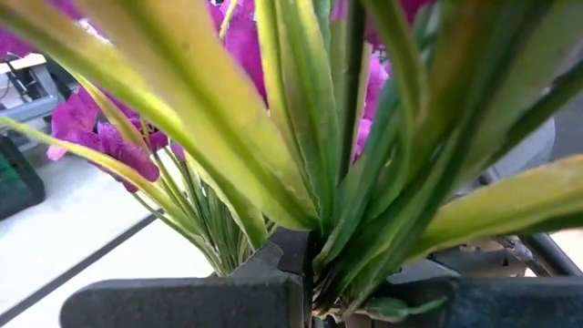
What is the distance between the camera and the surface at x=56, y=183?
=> The camera is 2.2 m from the surface at x=56, y=183.
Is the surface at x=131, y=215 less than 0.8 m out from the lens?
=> no
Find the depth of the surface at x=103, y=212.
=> 1.9 m or so.
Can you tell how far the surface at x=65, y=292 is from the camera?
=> It's about 1.4 m away.
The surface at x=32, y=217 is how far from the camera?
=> I'd say 1.9 m.
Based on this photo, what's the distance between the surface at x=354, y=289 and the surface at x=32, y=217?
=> Approximately 2.5 m.
